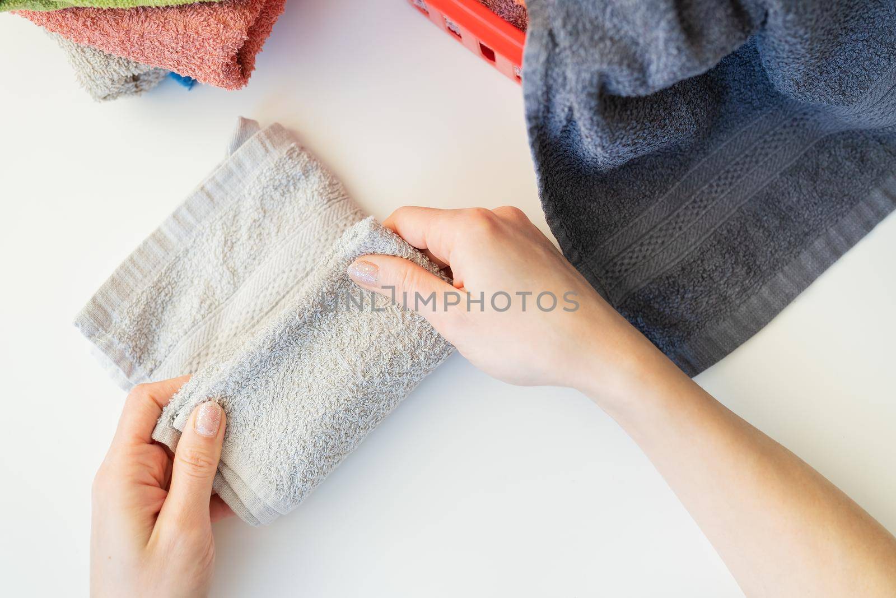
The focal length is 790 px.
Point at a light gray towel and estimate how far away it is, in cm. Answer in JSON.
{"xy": [266, 320], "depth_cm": 41.7}
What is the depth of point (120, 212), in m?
0.476
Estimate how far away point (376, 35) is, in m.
0.484
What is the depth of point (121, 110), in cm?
48.7
